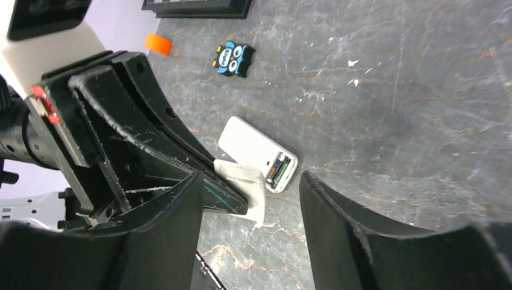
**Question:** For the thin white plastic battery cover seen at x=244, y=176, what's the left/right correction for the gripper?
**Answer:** Left: 0.5 cm

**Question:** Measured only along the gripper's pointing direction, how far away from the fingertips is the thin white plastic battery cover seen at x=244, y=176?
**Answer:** 0.7 cm

